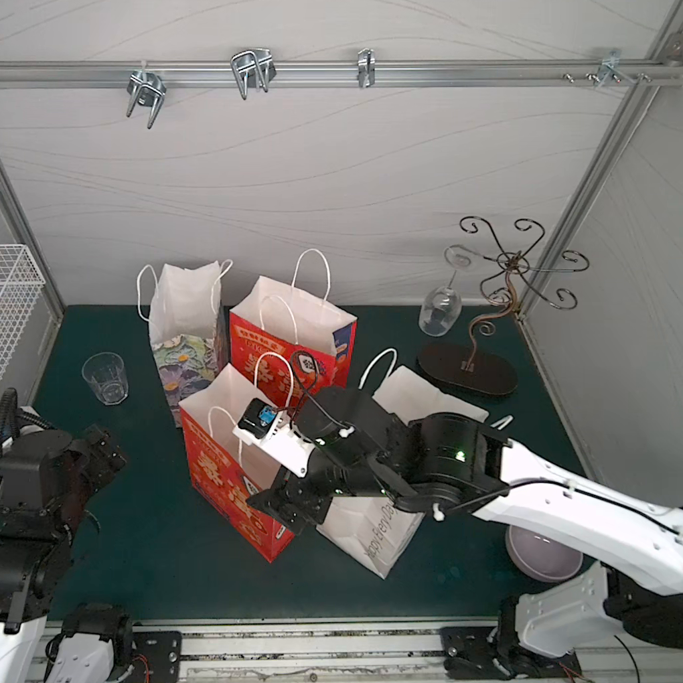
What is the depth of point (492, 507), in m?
0.397
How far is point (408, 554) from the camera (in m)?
0.831
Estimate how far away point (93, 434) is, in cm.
61.9
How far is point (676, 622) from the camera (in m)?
0.411
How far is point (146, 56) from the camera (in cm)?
80.8
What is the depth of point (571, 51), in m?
0.828
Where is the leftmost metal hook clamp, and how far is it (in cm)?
(152, 87), 80.9 cm
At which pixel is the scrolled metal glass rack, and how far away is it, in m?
(485, 373), 1.086 m
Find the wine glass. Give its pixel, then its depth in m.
(440, 311), 0.945 m
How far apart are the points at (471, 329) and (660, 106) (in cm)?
49.0
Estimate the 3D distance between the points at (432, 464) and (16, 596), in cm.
37.7
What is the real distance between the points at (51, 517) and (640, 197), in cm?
107.1
